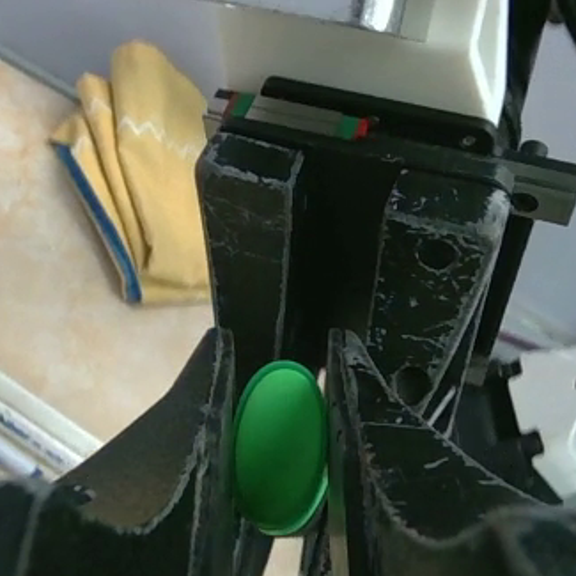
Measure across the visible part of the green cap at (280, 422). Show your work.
True size ≈ 2.6 cm
Endpoints: (280, 362), (280, 534)
Size in the image = 534 - 362 = 172 px
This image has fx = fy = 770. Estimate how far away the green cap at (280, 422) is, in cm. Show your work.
Depth = focal length · true size / size in the image = 770 · 2.6 / 172 = 11.6 cm
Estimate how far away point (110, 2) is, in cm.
63.2
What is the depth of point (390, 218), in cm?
14.2
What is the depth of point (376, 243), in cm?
16.3
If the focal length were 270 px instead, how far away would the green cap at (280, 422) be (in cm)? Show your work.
Depth = focal length · true size / size in the image = 270 · 2.6 / 172 = 4.1 cm
